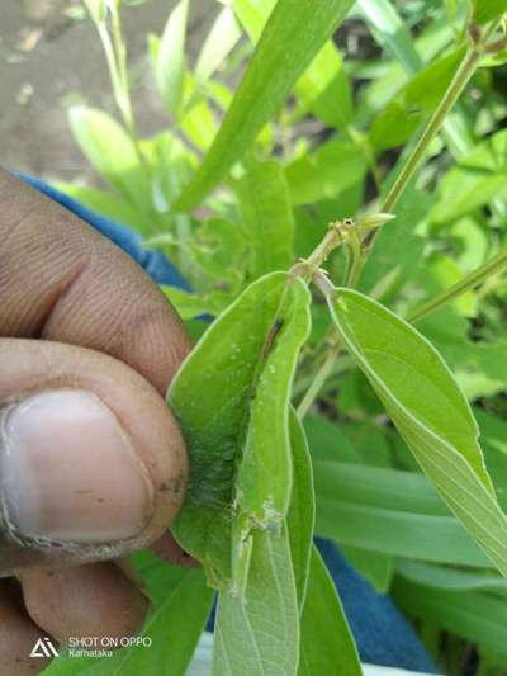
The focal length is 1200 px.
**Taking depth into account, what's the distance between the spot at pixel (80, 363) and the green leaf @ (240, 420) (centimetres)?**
3.1

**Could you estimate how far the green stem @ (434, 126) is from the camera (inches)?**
6.2

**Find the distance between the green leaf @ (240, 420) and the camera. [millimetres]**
159

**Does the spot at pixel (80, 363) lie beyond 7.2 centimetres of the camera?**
yes

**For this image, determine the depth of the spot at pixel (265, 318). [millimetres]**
151

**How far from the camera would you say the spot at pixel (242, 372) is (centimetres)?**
15.4

